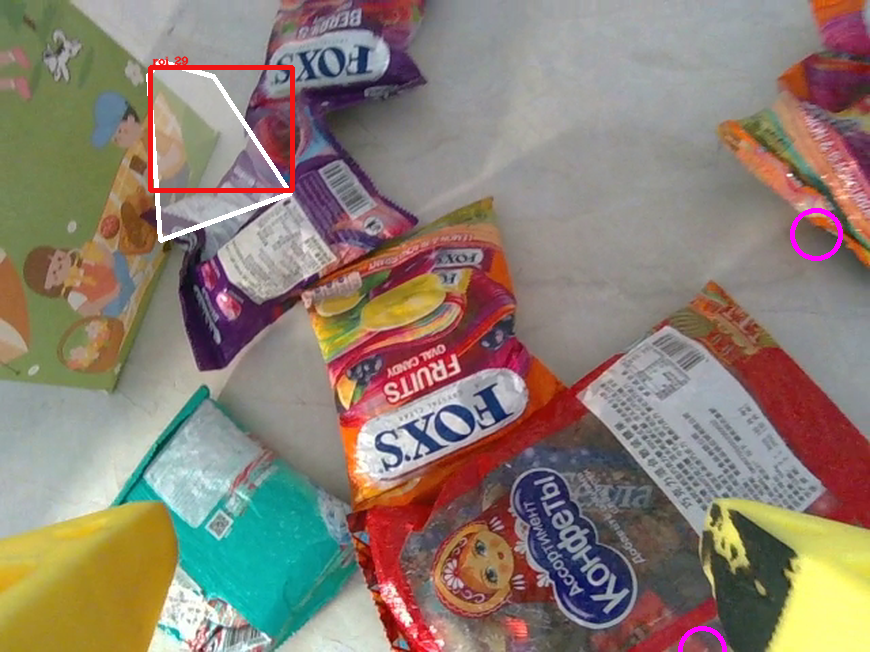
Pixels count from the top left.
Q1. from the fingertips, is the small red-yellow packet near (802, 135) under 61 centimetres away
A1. Yep

